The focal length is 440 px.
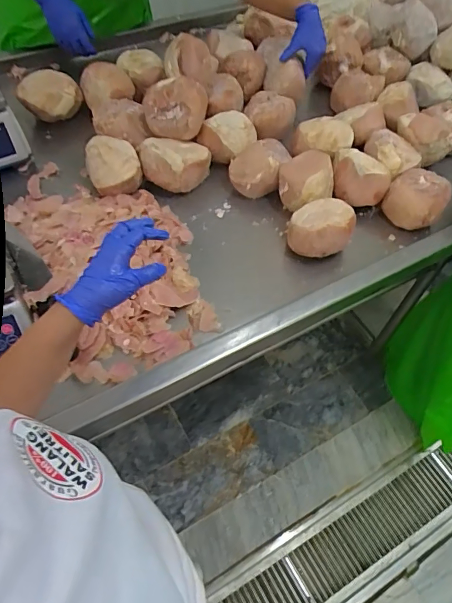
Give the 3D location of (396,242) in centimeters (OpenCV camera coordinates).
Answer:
(35.2, -12.2, 91.2)

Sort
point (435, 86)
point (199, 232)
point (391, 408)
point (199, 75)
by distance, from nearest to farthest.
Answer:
1. point (199, 232)
2. point (199, 75)
3. point (435, 86)
4. point (391, 408)

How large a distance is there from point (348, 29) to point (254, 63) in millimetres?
332

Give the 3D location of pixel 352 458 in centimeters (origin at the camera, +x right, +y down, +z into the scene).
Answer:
(42.8, 53.3, 149.6)

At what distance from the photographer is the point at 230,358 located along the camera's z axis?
2.376 ft

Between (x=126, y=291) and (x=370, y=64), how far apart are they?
103.4 cm

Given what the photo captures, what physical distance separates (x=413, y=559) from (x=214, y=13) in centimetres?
179.6

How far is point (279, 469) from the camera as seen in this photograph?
4.757ft

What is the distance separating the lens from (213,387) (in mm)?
1600

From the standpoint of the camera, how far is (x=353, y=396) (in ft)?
5.218

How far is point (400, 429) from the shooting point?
1565mm

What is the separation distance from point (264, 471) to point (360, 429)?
374mm

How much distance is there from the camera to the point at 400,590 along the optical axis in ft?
4.256

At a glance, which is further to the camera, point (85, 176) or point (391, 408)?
point (391, 408)

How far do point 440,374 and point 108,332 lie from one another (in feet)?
3.127

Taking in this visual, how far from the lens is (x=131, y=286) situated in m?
0.535

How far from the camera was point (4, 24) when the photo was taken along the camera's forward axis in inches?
48.44

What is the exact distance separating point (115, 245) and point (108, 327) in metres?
0.242

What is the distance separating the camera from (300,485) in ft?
4.722

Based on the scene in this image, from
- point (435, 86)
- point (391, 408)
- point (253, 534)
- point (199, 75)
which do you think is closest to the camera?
point (199, 75)

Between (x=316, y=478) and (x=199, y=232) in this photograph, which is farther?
(x=316, y=478)

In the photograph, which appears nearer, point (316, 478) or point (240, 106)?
point (240, 106)

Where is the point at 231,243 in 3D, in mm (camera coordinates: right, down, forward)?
(12, -121, 923)
